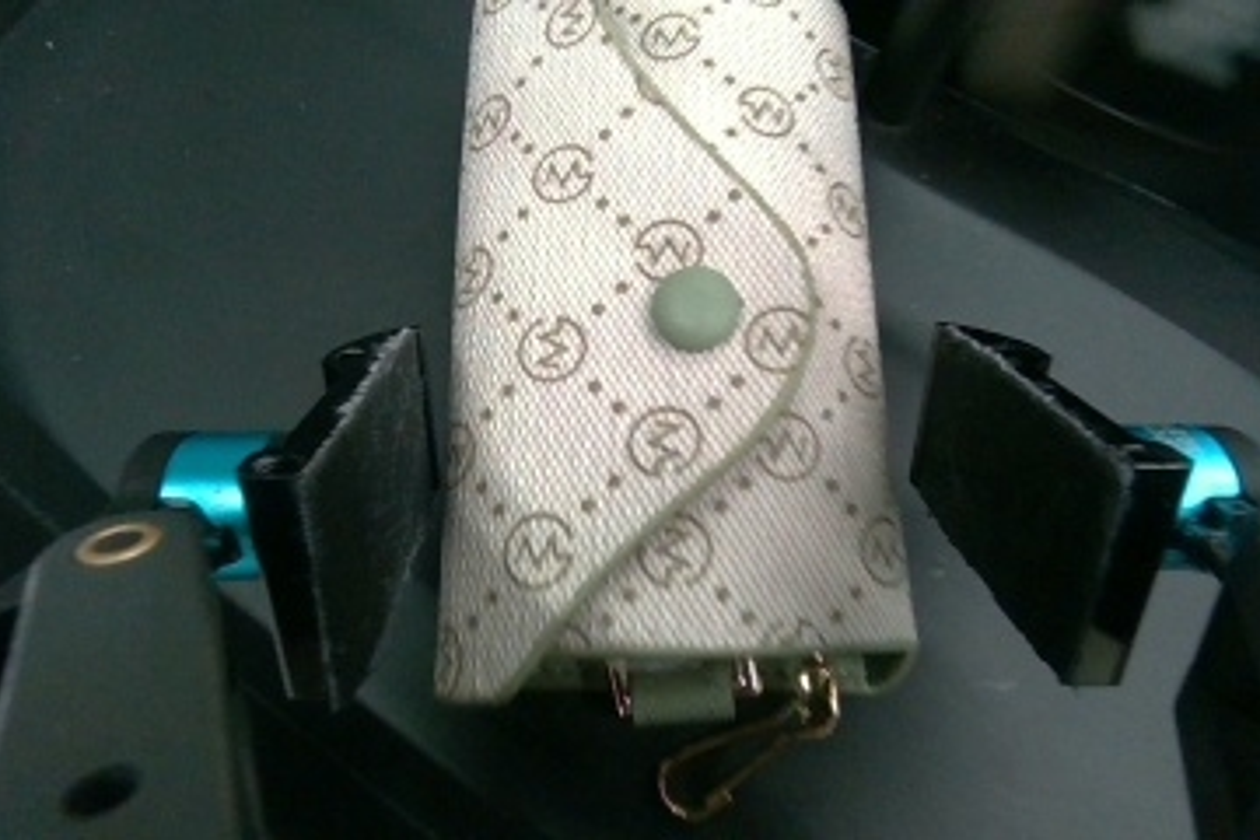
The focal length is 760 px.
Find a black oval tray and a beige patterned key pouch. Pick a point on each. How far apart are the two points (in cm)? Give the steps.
Black oval tray: at (120, 211), depth ~ 13.3 cm
Beige patterned key pouch: at (663, 334), depth ~ 9.1 cm
Offset across the image ~ 9.6 cm
Depth offset = 13.3 - 9.1 = 4.2 cm
Distance = sqrt(offset across the image**2 + depth offset**2) = sqrt(9.6**2 + 4.2**2) = 10.5 cm
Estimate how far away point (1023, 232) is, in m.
0.132
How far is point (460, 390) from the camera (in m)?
0.091
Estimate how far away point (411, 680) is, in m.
0.108
